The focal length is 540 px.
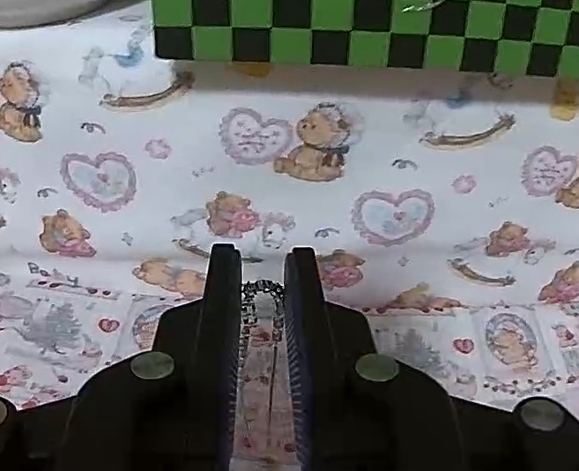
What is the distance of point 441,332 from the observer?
265 millimetres

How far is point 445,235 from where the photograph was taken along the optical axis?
247mm

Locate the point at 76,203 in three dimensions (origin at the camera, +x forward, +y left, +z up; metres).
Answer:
(0.240, 0.100, 0.013)

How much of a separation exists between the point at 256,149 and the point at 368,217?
2.37 inches

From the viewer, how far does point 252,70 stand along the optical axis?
0.198 m

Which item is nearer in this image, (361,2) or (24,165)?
(361,2)

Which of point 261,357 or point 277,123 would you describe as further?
point 261,357

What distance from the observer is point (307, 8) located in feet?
0.529

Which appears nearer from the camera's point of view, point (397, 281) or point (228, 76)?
point (228, 76)

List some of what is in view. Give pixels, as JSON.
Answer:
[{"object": "chain", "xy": [261, 302]}]

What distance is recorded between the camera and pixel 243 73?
199 millimetres

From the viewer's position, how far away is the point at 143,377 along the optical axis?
0.075m

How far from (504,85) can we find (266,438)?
17.2 cm

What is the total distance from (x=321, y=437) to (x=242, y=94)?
157 mm

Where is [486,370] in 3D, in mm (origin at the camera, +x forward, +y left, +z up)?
(247, -95, -68)

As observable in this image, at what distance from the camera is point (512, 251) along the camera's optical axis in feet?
0.835

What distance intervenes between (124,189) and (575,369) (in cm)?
23.6

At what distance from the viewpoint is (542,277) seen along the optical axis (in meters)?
0.268
